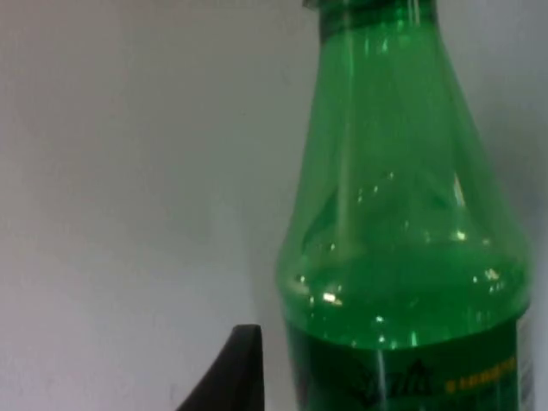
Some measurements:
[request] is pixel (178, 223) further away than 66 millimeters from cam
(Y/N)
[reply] Y
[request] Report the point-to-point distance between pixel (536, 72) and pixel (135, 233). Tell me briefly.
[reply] Roughly 127 millimeters in a straight line.
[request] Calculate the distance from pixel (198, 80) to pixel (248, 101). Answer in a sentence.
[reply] It's about 15 millimeters.
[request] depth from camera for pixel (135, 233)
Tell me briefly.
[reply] Somewhere near 160 millimeters.
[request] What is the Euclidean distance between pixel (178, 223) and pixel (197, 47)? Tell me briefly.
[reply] Somewhere around 51 millimeters.
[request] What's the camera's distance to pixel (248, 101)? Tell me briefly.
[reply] Looks like 154 millimeters.
